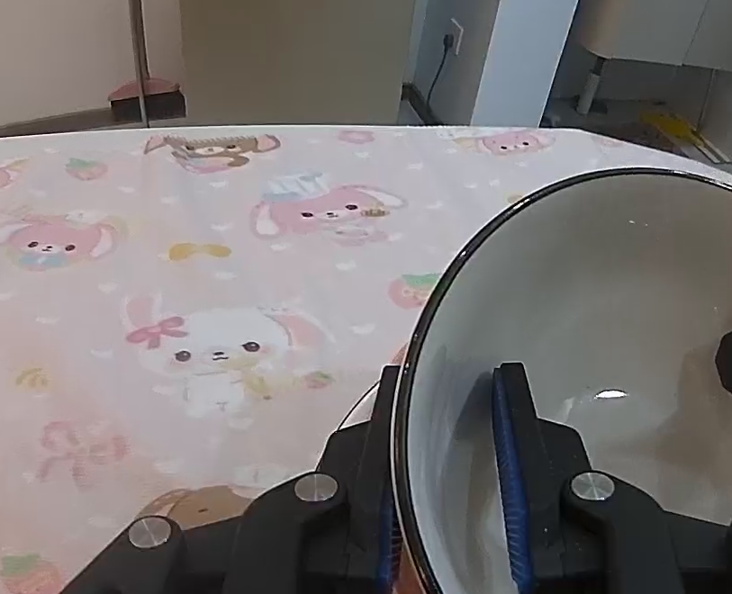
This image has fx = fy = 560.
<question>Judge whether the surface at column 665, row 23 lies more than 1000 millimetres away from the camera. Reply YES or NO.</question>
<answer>YES.</answer>
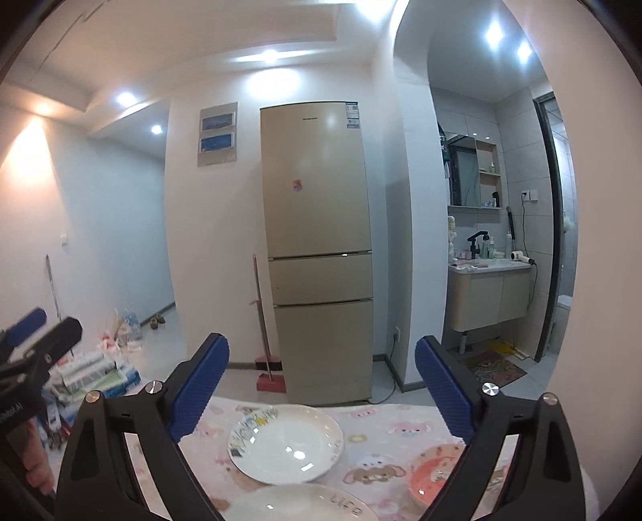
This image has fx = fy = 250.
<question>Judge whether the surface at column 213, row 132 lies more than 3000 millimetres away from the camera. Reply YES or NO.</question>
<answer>NO.</answer>
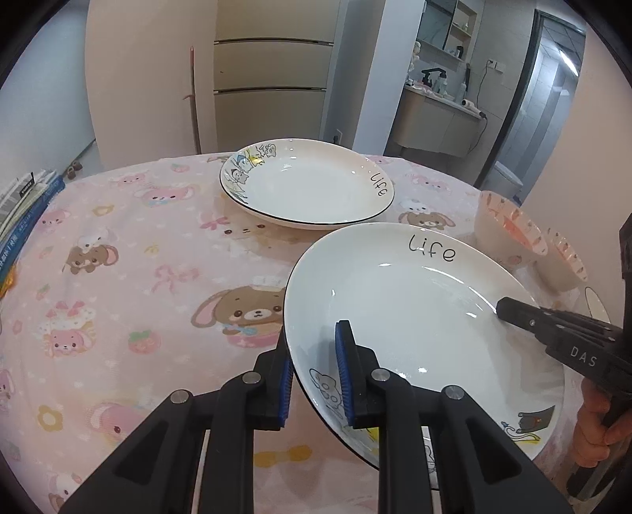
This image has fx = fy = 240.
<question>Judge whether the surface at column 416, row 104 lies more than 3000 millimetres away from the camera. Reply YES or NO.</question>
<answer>NO.</answer>
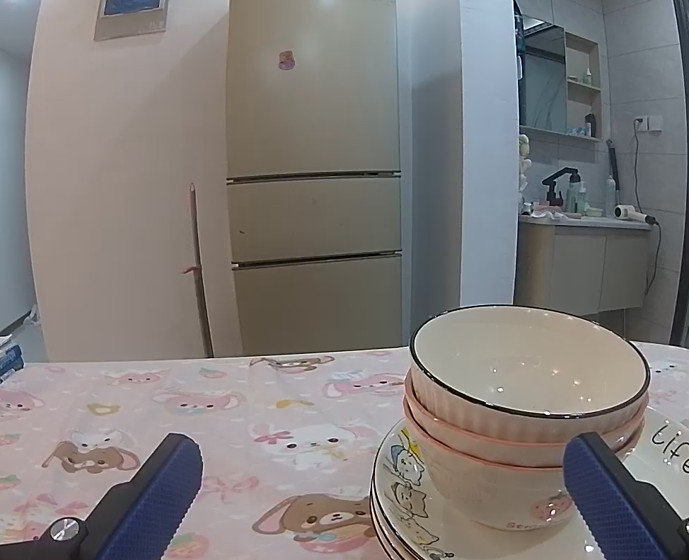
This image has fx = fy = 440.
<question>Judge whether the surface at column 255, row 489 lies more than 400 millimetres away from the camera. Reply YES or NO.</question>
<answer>NO.</answer>
